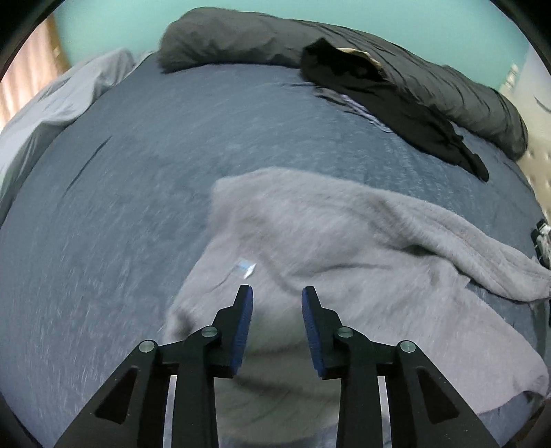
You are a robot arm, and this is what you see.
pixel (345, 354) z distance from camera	3 inches.
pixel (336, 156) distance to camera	13 inches.
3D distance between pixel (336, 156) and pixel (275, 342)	12 inches.
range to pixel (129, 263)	8 inches.
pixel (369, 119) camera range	17 inches.
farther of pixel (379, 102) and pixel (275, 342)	Pixel (379, 102).
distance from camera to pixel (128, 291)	8 inches.
